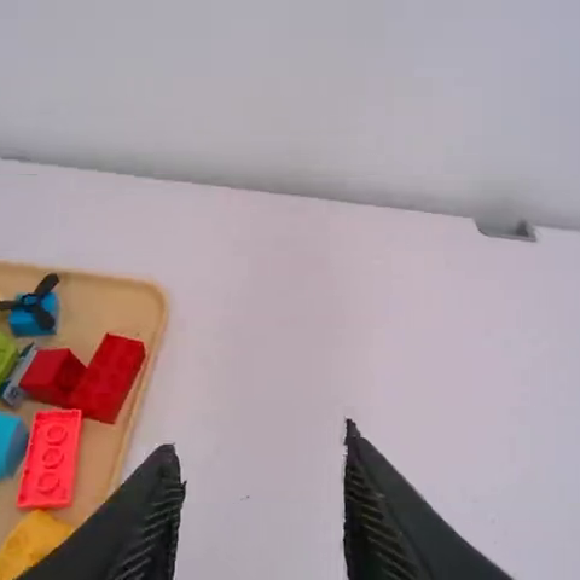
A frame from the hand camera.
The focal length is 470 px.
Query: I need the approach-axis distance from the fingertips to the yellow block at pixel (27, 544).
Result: 10.6 centimetres
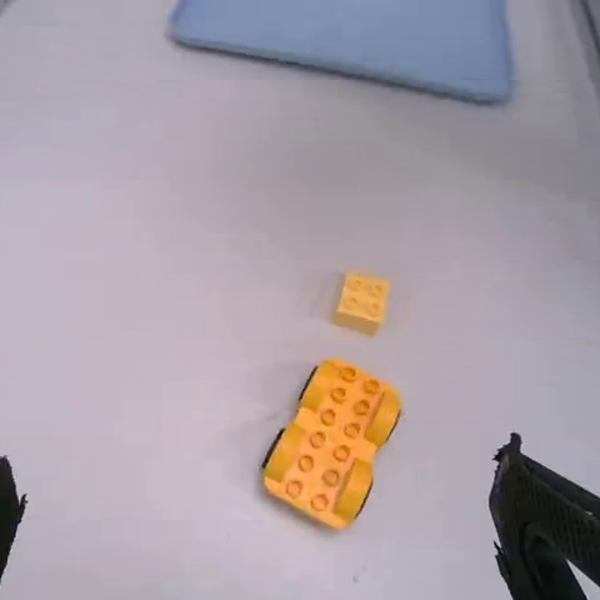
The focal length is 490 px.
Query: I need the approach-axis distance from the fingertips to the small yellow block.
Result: 23.8 centimetres
